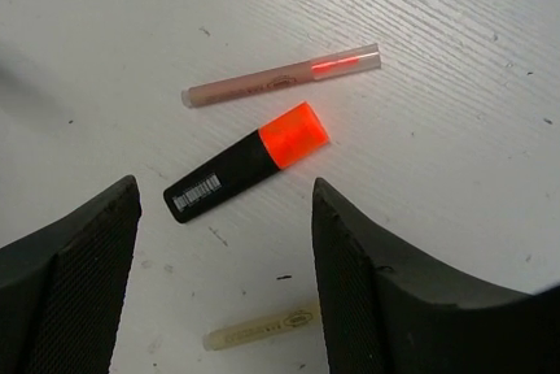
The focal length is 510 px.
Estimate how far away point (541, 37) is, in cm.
26.6
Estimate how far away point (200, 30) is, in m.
0.31
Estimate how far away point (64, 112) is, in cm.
33.9
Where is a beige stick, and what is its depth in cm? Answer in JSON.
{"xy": [263, 326], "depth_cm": 30.4}
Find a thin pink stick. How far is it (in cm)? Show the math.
Pixel: (278, 77)
Endpoints: (183, 102), (380, 55)
Apparent size = sqrt((380 - 183)^2 + (102 - 55)^2) = 203 px
Real size ≈ 11.9 cm
Distance = focal length * real size / apparent size = 510 * 11.9 / 203 = 29.9 cm
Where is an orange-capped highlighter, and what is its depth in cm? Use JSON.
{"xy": [249, 161], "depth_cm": 29.3}
